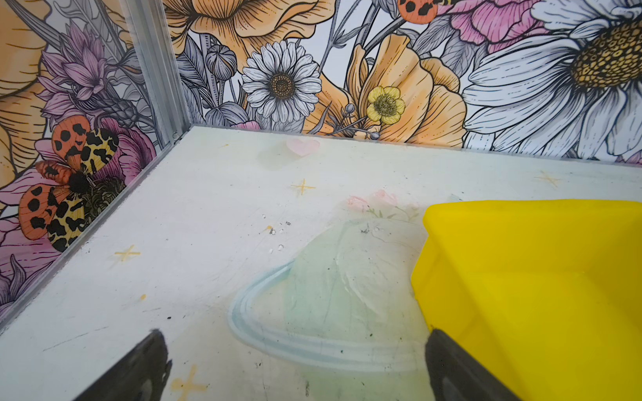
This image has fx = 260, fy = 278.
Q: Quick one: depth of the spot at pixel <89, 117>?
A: 11.9 in
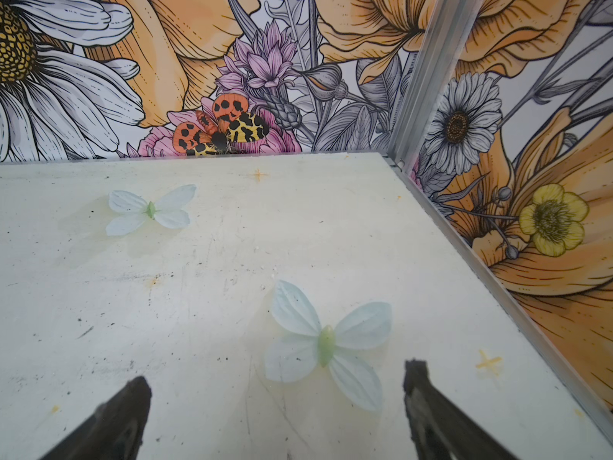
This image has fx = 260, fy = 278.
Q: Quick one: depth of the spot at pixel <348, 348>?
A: 7.9 in
